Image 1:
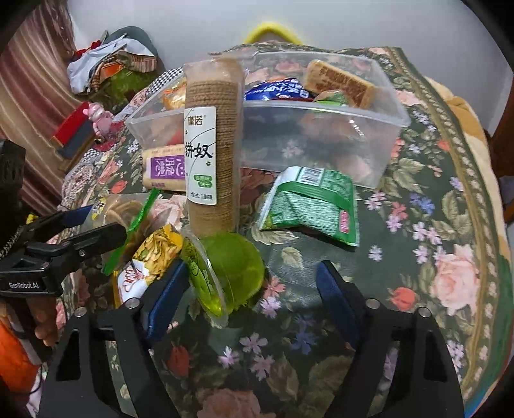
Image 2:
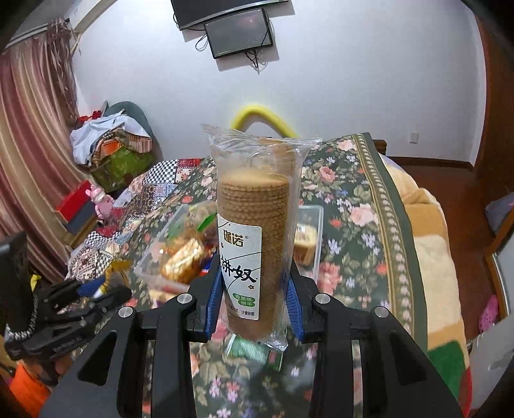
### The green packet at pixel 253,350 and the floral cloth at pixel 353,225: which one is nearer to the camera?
green packet

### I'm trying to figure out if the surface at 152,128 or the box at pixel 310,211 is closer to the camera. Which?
box at pixel 310,211

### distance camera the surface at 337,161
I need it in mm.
473

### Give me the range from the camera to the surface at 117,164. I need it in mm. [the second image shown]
1250

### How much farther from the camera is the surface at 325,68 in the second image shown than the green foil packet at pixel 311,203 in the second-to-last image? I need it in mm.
845

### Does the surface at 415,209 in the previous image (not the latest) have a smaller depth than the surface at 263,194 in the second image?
No.

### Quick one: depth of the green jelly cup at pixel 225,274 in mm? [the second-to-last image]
94

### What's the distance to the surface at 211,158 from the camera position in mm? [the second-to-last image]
108

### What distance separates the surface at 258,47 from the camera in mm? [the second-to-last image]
361

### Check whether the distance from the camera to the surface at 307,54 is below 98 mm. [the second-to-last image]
No.

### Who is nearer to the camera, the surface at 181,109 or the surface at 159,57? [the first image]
surface at 181,109

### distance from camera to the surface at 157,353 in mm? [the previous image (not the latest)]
97

